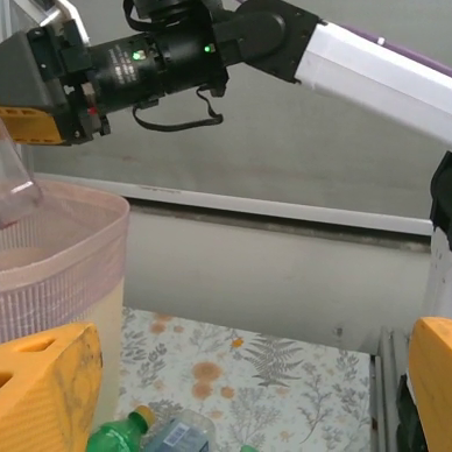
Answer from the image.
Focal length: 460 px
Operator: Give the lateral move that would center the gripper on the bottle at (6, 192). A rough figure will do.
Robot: Left by 8 inches
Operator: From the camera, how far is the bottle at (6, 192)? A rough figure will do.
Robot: ~15 inches
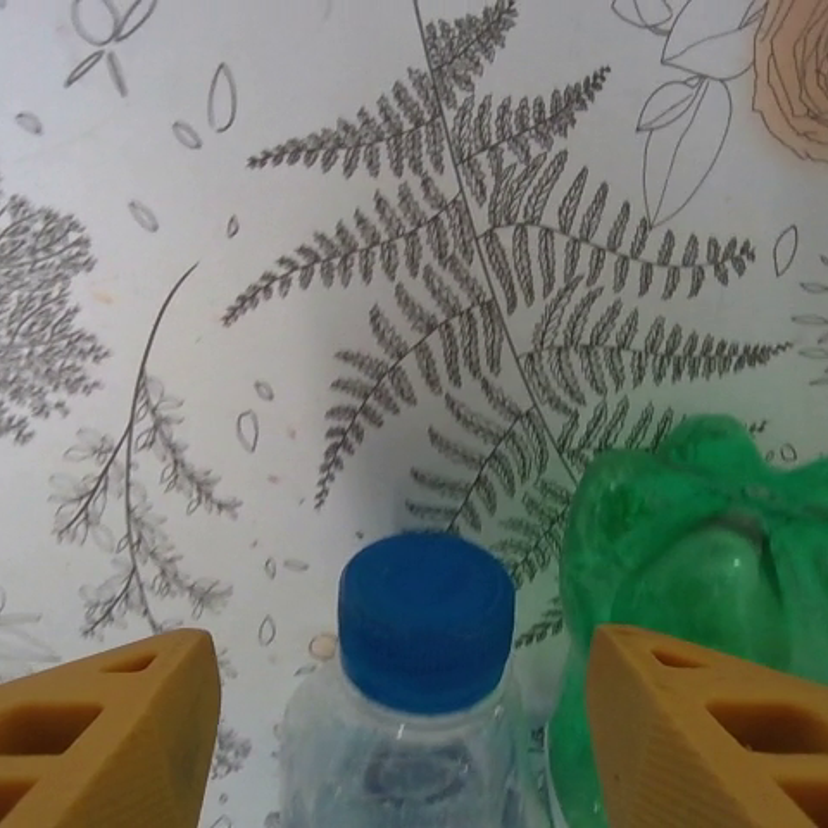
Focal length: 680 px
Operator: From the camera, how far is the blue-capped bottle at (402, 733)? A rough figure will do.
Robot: ~5 inches
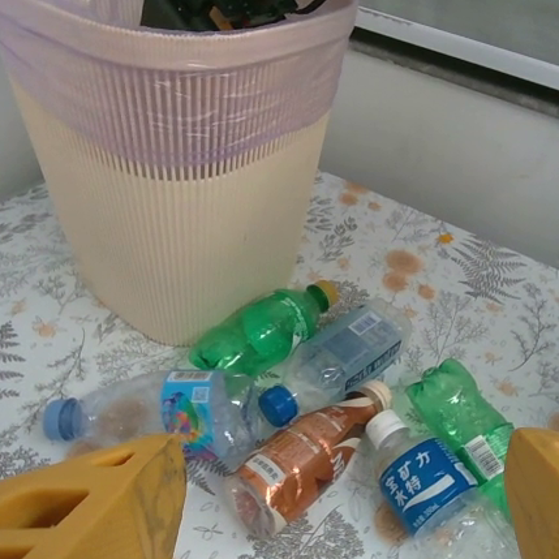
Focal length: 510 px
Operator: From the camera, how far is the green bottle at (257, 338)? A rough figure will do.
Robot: ~18 inches
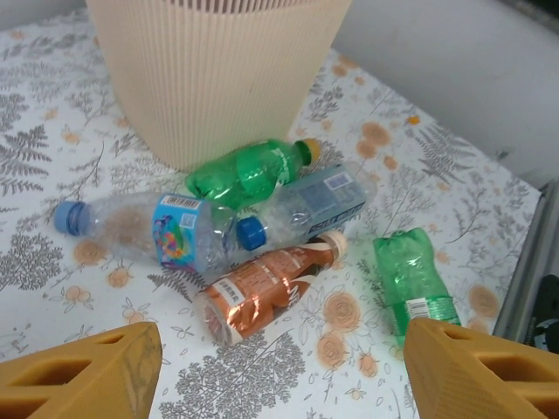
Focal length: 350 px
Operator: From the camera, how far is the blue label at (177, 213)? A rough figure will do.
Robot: ~11 inches
